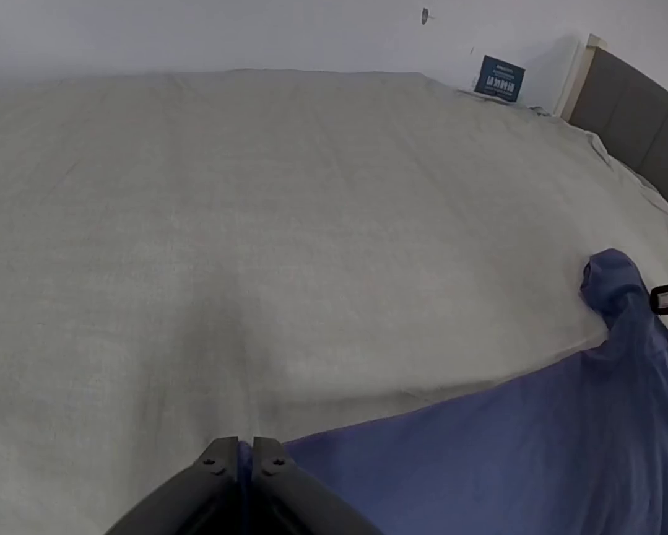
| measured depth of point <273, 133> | 45.9 centimetres |
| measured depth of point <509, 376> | 27.2 centimetres |
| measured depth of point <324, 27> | 74.1 centimetres |
